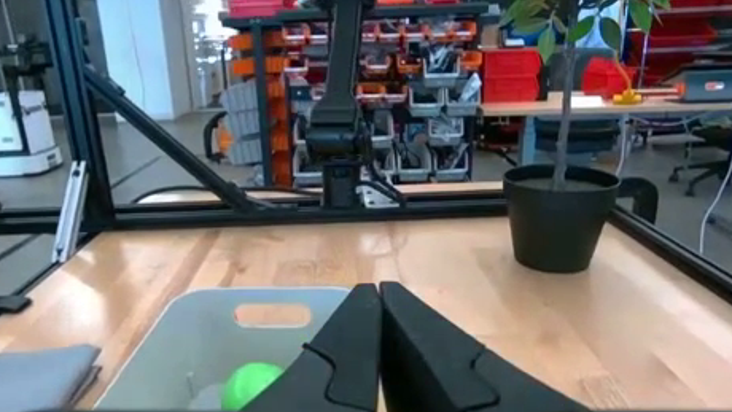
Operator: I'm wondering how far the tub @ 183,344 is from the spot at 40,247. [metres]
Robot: 3.036
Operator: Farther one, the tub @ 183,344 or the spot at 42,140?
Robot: spot at 42,140
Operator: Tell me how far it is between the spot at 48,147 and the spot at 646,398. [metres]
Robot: 4.224
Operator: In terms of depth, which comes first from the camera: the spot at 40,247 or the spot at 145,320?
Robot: spot at 145,320
